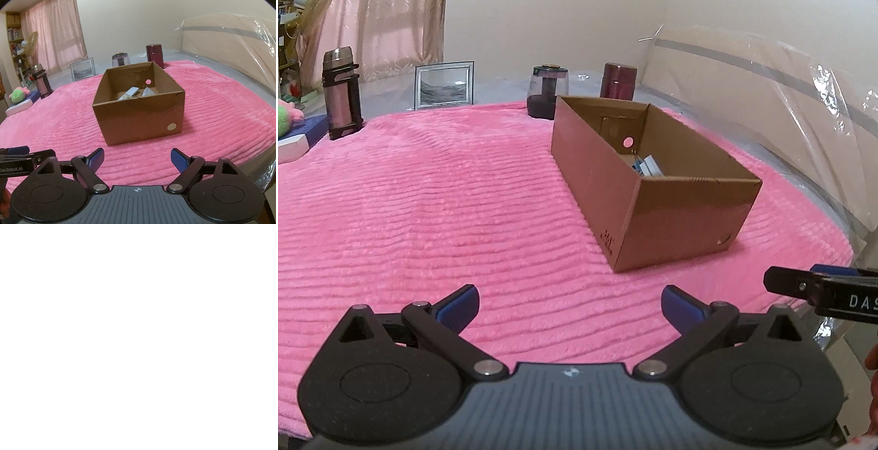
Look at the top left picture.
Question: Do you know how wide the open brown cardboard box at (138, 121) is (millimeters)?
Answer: Just about 209 millimeters.

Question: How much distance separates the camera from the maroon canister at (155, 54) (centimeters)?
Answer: 78.4 centimeters or so.

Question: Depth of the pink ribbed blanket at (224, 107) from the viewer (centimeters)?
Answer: Estimated at 40.1 centimeters.

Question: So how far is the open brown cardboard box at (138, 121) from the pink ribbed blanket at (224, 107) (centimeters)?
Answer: Estimated: 34.0 centimeters.

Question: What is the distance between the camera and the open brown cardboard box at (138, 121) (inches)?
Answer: The open brown cardboard box at (138, 121) sits about 12.0 inches away.

